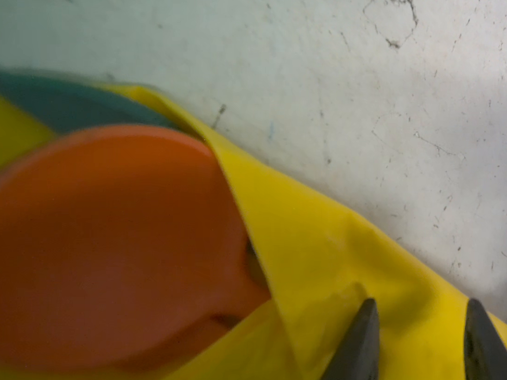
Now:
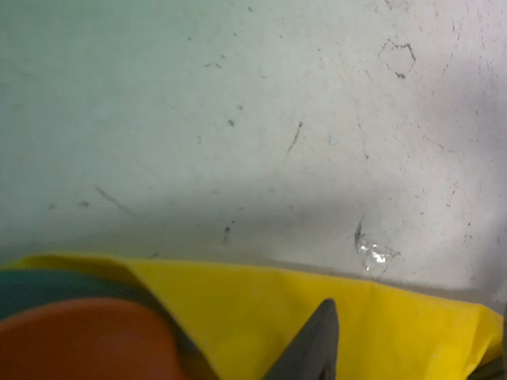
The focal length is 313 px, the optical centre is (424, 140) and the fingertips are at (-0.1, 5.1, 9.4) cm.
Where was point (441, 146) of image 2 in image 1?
[437, 146]
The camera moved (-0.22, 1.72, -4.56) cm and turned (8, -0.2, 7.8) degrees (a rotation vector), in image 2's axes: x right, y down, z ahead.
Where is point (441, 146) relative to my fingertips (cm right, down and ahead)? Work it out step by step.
Match in image 1: (437, 146)
Lens distortion: small
With the camera's turn undone = (437, 146) rotated by (-8, 0.2, -7.8) degrees = (442, 188)
Parallax in y = 188 − 146 = 42 px
Pixels from centre = 188 − 140 = 48 px
Depth = (focal length × move down − pixels from centre × move ahead) ÷ parallax = (313 × 1.72 − 48 × (-4.56)) ÷ 42 = (538.36 − (-218.88)) ÷ 42 = 757.24 ÷ 42 = 18.0 cm
Right of the camera = (x − centre x) × depth ÷ focal length = (441 − 424) × 18.0 ÷ 313 = 1.0 cm
Down from the camera = (y − centre y) × depth ÷ focal length = (146 − 140) × 18.0 ÷ 313 = 0.3 cm
From the fingertips = (right, down, depth) − fingertips = (1.0, 0.3, 18.0) − (-0.1, 5.1, 9.4) = (1.1, -4.8, 8.6) cm
Would the fingertips close on that exact spot? no
